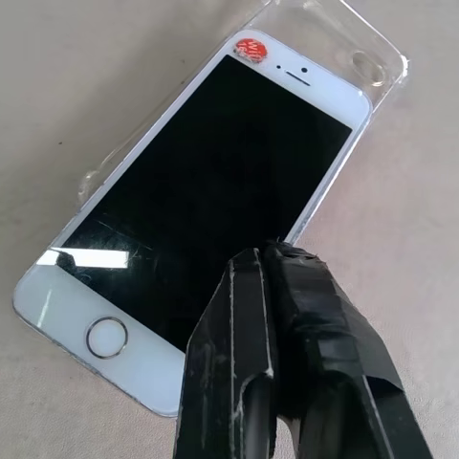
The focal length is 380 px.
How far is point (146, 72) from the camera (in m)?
0.137
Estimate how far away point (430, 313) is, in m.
0.124
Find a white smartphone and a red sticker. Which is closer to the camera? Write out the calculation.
White smartphone: pixel (202, 201), depth ≈ 11.4 cm
Red sticker: pixel (248, 48), depth ≈ 13.6 cm
Comparison: 11.4 < 13.6
Answer: white smartphone
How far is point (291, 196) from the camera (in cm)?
12.0
